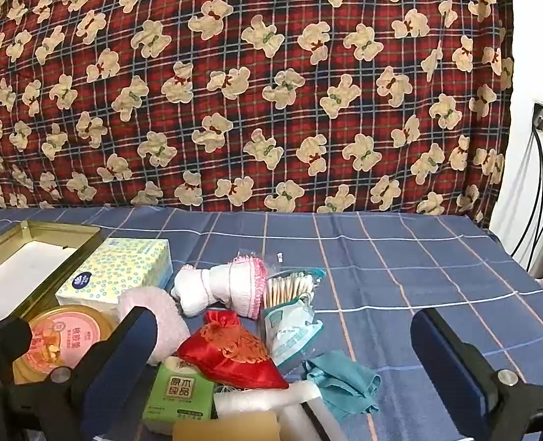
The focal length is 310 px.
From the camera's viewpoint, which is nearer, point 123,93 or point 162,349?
point 162,349

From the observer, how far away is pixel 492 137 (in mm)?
498

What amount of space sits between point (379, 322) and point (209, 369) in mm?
199

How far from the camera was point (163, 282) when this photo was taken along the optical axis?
1.158ft

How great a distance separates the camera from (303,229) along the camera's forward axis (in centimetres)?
53.2

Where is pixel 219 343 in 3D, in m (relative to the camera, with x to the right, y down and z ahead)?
(-0.039, 0.091, 0.213)

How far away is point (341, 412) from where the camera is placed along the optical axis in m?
0.203

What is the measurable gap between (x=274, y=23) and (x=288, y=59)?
0.236ft

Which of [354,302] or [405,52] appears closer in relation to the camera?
[354,302]

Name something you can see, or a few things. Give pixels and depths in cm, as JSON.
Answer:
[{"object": "teal cloth", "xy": [344, 382], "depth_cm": 21.9}, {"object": "pink fluffy puff", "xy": [163, 321], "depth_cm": 24.5}, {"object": "green tissue packet", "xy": [179, 397], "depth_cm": 19.3}, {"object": "red satin pouch", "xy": [234, 355], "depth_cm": 20.8}]

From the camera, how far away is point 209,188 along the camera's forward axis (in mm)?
586

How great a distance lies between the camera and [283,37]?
465mm

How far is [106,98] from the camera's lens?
0.481 metres

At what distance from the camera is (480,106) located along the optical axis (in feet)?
1.618

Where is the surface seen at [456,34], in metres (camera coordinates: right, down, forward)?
(0.368, -0.377, 0.453)

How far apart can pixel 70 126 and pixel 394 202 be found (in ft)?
2.224

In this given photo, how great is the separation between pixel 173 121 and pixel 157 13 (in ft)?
0.678

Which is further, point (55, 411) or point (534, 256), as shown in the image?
point (534, 256)
